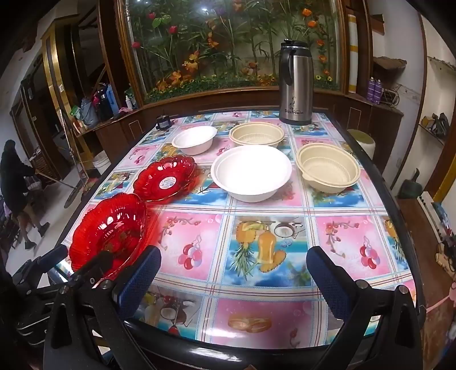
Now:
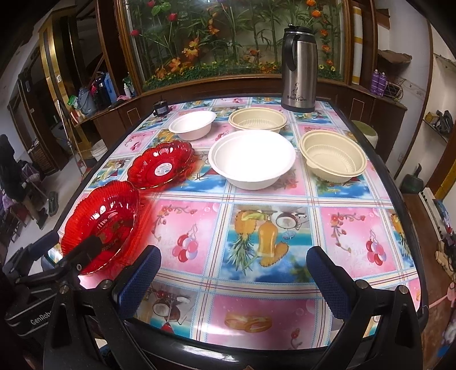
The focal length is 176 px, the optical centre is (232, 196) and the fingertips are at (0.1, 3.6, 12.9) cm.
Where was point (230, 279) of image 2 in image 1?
[232, 284]
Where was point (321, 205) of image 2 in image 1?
[317, 214]
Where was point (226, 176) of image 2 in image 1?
[227, 189]
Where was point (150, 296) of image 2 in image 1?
[158, 301]
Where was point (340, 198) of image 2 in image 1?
[335, 207]
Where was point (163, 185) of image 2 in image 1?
[168, 198]
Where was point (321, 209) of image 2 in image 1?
[317, 218]
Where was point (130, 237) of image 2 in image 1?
[138, 247]
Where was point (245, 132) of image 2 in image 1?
[244, 147]
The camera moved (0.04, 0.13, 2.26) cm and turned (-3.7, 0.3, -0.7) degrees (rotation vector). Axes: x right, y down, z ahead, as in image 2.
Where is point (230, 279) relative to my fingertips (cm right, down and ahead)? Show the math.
Same point in image 1: (232, 284)
Lens distortion: small
Without the rotation = (232, 284) rotated by (3.7, -0.3, 0.7) degrees = (230, 270)
Parallax in y = 270 - 279 = -9 px, too small to triangulate
Depth ~ 20.6 cm
Right of the camera ~ -0.3 cm
Down from the camera ~ 10.5 cm
Offset = (right, down, depth) - fingertips = (-0.3, 10.5, 20.6) - (0.1, 3.6, 12.9) = (-0.4, 6.9, 7.7) cm
Between the fingers? no
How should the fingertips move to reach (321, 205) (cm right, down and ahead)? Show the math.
Same point in image 1: (317, 214)
Lens distortion: small
Without the rotation = (317, 214) rotated by (3.7, -0.3, 0.7) degrees = (315, 204)
Parallax in x = 315 - 321 = -6 px, too small to triangulate
Depth ~ 26.8 cm
Right of the camera ~ 14.9 cm
Down from the camera ~ 1.5 cm
Offset = (right, down, depth) - fingertips = (14.9, 1.5, 26.8) - (0.1, 3.6, 12.9) = (14.8, -2.1, 13.9) cm
Between the fingers? no
